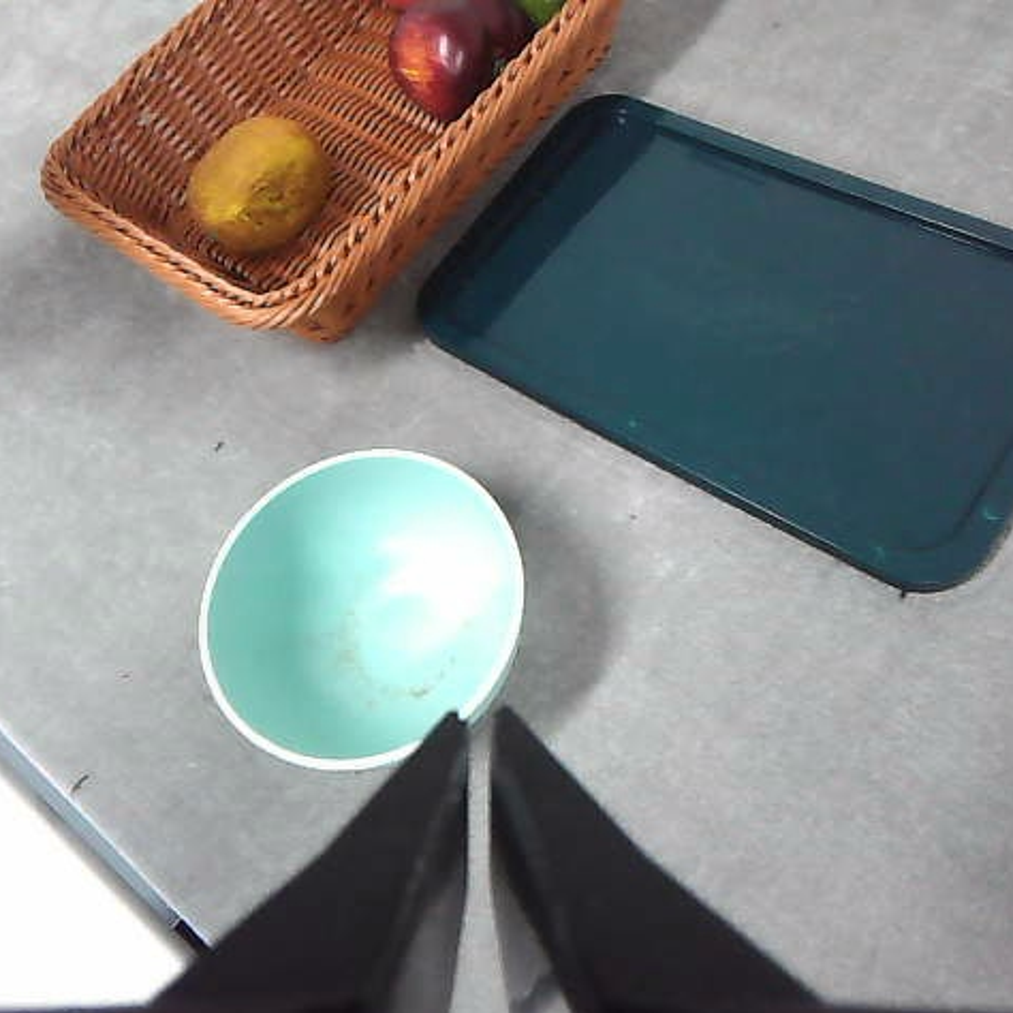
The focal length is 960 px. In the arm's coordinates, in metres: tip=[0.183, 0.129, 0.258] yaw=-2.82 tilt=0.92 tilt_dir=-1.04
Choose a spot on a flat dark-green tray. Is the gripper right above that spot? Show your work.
Flat dark-green tray: at (776, 332)
Going straight down, the gripper lands at: (654, 947)
Offset right in the image ≈ 0.073 m
Offset up in the image ≈ 0.237 m
Image right, in the arm's axes = (cos(yaw), sin(yaw)) = (cos(-2.82), sin(-2.82)) = (-0.949, -0.316)
Image up, in the arm's axes = (-sin(yaw), cos(yaw)) = (0.316, -0.949)
Move = offset right × image right + offset up × image up = 0.073 × (-0.949, -0.316) + 0.237 × (0.316, -0.949) = (0.006, -0.248) m
Target = tip + move = (0.183, 0.129) + (0.006, -0.248) = (0.189, -0.119) m
Distance to move = √(0.006² + (-0.248)²) = 0.248 m
Lined up (within 0.02 m)? 0.248 ≥ 0.02, so no
